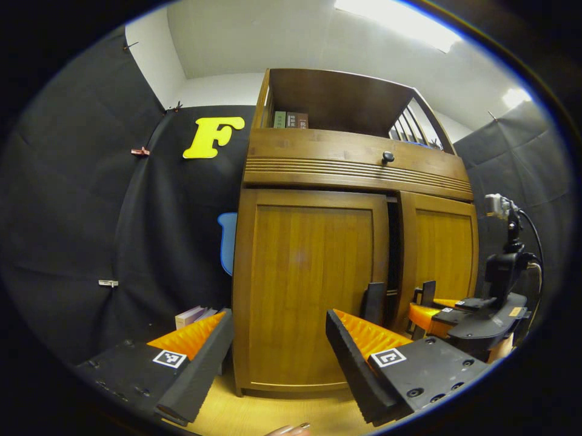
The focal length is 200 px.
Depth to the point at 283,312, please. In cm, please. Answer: 30.5 centimetres.
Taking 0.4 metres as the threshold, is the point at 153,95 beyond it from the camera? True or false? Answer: True.
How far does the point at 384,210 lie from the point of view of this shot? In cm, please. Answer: 34.4 centimetres.
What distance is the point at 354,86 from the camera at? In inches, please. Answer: 22.7 inches.
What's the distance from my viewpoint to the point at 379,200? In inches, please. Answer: 13.7 inches.
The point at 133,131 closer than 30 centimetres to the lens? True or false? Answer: False.
